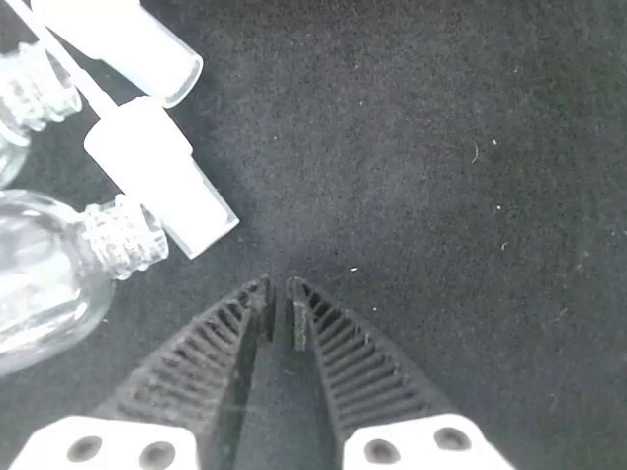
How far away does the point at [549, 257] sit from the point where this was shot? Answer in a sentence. The depth is 150 mm.
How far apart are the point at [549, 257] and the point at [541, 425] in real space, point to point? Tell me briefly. approx 56 mm
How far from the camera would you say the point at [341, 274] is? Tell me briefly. Maybe 145 mm.
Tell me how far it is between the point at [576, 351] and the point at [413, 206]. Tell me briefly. approx 73 mm
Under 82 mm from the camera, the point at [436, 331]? No
